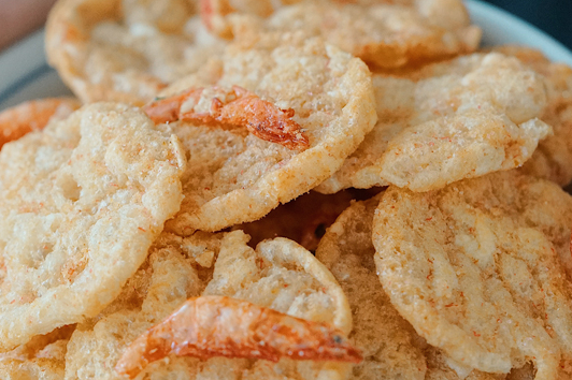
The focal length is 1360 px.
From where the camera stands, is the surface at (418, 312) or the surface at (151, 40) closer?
the surface at (418, 312)
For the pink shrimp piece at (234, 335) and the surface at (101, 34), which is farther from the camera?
the surface at (101, 34)
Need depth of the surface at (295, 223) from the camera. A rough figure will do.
277 mm
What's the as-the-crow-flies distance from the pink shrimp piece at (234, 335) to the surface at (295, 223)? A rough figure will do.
46 mm
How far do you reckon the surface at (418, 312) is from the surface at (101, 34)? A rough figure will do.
127 mm
